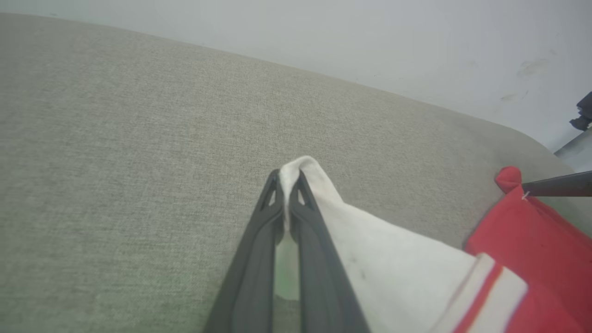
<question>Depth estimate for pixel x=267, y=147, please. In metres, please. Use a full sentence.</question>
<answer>From the lens, pixel x=267, y=147 is about 0.190 metres away.</answer>
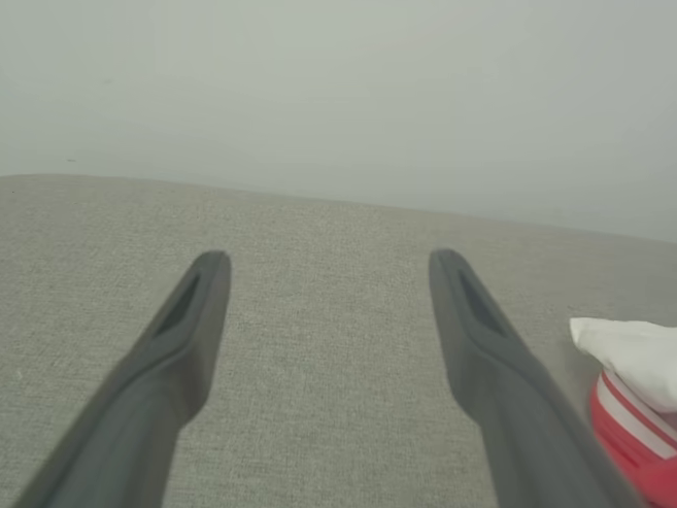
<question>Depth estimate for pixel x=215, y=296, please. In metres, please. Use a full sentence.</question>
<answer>From the lens, pixel x=215, y=296 is about 0.092 metres away.</answer>
